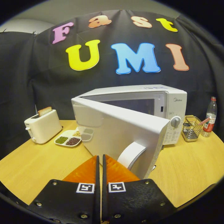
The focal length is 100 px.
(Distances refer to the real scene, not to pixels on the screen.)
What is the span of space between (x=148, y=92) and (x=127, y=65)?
486 millimetres

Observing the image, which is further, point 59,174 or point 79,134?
point 79,134

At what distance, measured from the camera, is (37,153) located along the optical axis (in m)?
0.367

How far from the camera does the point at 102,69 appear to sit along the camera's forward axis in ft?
2.286

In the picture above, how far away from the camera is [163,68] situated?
62.6cm

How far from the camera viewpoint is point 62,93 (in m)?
0.781

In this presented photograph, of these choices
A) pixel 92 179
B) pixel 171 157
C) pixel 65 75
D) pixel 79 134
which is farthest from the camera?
pixel 65 75

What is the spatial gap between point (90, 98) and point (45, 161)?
1.171ft

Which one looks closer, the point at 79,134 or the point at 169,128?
the point at 169,128

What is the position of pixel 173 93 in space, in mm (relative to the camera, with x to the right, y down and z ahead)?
(186, -64, 261)

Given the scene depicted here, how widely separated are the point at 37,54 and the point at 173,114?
1.211 meters

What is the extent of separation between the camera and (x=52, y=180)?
57mm

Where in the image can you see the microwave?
[148, 106]

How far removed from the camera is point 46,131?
0.465 meters

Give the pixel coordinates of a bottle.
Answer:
(212, 115)

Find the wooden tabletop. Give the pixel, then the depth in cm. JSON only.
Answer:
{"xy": [39, 164], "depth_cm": 28.5}

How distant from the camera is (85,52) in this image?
66.6cm

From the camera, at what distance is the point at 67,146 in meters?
0.422

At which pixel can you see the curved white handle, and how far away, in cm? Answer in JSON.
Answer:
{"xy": [131, 154], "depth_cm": 12.2}

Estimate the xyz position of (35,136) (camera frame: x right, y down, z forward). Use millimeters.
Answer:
(-399, 148, 415)

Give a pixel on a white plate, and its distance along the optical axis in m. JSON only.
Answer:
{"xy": [69, 138], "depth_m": 0.487}

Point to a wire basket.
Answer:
(191,129)

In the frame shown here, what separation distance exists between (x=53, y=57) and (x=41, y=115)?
25.74 inches
